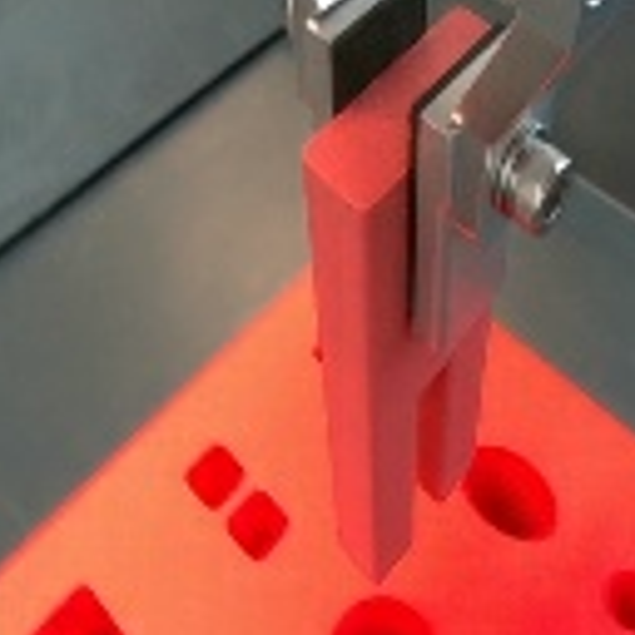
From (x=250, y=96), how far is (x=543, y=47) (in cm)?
41.5

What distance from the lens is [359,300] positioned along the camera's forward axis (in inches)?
5.22

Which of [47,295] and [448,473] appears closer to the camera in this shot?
[448,473]

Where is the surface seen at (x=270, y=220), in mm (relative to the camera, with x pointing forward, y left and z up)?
(450, 26, 40)

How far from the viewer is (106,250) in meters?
0.448

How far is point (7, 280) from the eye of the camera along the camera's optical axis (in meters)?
0.441

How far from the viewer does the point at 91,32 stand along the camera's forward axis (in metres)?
0.486

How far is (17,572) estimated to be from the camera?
28.4cm

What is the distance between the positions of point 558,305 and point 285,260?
0.147 m

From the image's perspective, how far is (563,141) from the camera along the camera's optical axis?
447 millimetres

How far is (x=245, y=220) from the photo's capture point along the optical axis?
1.481 feet

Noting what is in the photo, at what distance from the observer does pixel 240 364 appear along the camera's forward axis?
328mm

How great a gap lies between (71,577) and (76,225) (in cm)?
21.7

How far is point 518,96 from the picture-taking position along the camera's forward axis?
0.372ft

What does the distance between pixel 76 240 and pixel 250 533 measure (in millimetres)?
214

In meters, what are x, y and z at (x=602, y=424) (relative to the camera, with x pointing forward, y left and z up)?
(0.294, -0.111, -0.031)

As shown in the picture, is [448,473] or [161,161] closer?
[448,473]

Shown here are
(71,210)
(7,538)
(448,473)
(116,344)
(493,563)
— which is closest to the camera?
(448,473)

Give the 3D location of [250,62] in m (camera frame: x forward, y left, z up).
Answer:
(0.533, 0.044, 0.126)

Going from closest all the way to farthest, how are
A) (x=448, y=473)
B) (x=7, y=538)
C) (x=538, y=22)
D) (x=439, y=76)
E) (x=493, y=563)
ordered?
(x=538, y=22), (x=439, y=76), (x=448, y=473), (x=493, y=563), (x=7, y=538)

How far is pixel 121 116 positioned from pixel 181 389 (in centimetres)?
16.1

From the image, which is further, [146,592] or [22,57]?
[22,57]

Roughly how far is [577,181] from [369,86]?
344mm
